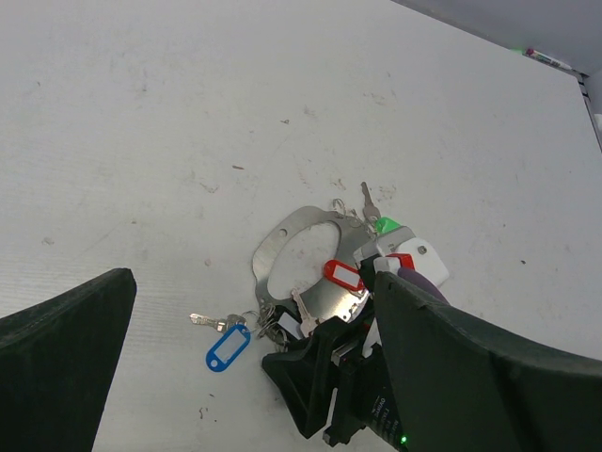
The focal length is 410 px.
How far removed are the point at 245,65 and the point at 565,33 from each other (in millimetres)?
680

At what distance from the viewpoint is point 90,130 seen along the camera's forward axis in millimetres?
368

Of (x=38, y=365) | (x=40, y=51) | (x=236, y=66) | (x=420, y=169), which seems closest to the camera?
(x=38, y=365)

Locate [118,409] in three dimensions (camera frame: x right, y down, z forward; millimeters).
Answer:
(-143, 143, 304)

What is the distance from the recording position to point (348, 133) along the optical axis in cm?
52.1

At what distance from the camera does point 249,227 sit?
1.351 feet

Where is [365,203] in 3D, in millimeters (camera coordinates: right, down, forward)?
(75, -26, 493)

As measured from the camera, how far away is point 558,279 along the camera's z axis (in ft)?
2.014

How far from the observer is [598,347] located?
0.603 metres

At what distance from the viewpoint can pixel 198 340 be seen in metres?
0.350

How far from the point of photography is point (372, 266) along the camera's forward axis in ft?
0.823

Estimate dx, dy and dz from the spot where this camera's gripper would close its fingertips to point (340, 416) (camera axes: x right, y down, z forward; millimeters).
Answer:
(45, 111, 130)

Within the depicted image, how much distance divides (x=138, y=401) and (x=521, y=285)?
50.3 centimetres

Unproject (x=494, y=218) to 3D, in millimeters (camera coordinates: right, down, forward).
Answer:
(270, -10, 595)

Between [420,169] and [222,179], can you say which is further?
[420,169]

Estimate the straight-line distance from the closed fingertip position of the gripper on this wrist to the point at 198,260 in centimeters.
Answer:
24.0

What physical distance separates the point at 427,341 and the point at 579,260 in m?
0.681

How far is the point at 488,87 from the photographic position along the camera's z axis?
0.708m

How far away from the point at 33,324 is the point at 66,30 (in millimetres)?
415

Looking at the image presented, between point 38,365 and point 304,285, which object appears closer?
point 38,365

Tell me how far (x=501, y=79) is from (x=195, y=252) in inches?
25.14

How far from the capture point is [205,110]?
43.4 centimetres

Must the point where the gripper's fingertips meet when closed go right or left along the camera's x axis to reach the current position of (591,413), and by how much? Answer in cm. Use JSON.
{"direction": "right", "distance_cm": 5.3}

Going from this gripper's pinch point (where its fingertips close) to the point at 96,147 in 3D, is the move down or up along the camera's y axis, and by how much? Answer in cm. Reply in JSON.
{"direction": "up", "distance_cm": 9.2}

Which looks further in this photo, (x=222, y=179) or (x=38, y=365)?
(x=222, y=179)

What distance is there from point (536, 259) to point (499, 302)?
4.62 inches

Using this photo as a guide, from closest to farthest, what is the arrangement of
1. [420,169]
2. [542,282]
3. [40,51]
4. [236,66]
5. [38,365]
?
[38,365] → [40,51] → [236,66] → [420,169] → [542,282]
